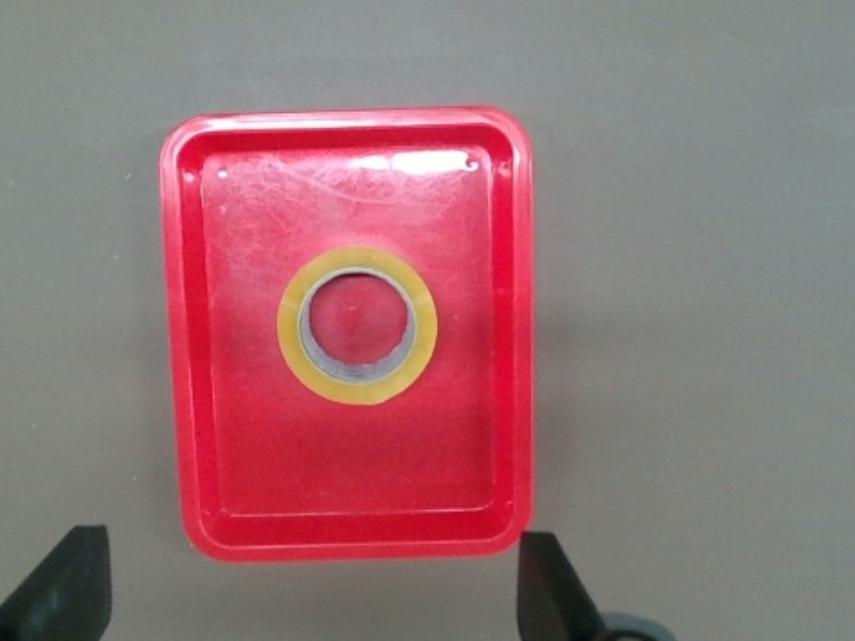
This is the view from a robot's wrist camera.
Width of the tray please. Answer: Approx. 263 millimeters
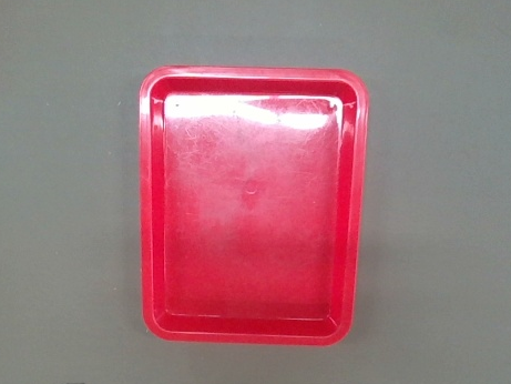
Width of the plain red tray please. Answer: Approx. 262 millimeters
